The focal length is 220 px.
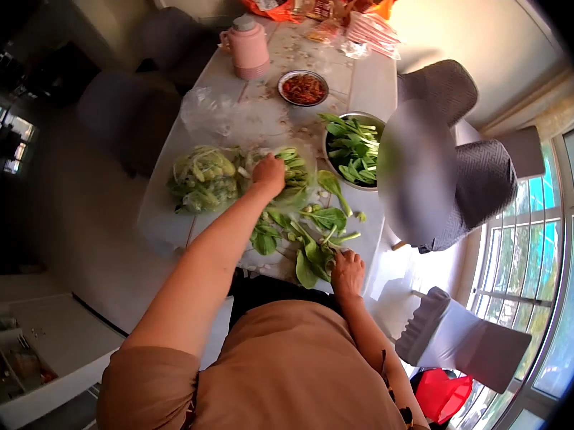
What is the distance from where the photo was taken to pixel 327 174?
64.5 cm

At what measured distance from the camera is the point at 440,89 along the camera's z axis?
894 mm

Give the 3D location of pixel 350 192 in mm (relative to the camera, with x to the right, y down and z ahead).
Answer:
(196, -71, 662)

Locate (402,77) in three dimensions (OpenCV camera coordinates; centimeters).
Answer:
(71.7, -83.4, 101.3)

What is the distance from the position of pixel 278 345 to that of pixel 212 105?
26.82 inches

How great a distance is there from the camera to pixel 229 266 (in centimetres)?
34.1

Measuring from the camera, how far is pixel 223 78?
69.5 centimetres

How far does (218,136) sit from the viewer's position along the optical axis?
66.0 cm

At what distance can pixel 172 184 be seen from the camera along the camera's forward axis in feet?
1.781

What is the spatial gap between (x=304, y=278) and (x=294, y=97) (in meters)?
0.573

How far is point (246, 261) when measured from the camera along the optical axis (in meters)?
0.621

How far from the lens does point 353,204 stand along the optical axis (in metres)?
0.664

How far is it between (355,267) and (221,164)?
0.440 m

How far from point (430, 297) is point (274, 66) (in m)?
1.484

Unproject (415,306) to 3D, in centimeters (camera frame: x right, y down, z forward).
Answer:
(87.0, 60.0, 120.2)

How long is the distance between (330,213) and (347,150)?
18.8 cm

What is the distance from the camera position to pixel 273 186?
0.484 meters

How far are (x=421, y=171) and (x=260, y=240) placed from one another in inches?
38.73
